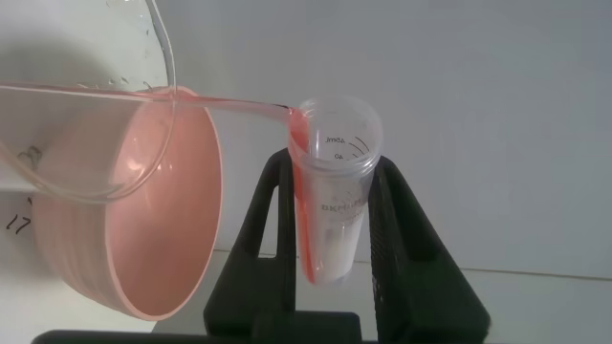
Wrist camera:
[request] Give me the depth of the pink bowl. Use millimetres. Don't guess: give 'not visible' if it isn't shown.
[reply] 253
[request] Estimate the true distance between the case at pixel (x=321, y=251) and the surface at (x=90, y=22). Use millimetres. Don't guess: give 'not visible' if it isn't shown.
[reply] not visible
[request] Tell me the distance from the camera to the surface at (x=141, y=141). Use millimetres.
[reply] 222
